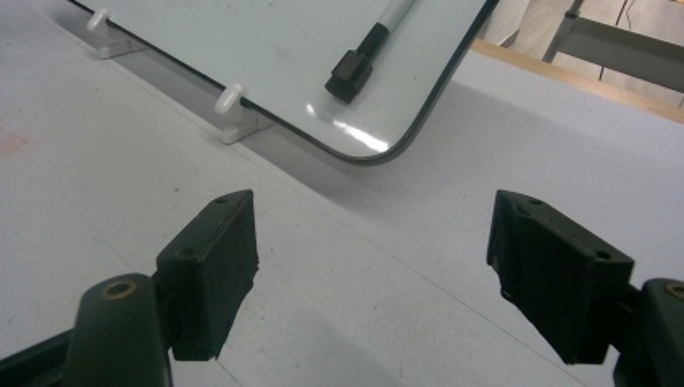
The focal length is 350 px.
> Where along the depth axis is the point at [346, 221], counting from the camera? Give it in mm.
around 202 mm
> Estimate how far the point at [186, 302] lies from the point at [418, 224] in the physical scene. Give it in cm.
around 15.7 cm
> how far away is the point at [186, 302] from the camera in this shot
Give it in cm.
around 6.8 cm
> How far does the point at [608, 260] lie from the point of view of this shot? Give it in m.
around 0.067 m
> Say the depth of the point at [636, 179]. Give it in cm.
around 25.6 cm
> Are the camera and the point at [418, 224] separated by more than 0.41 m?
no
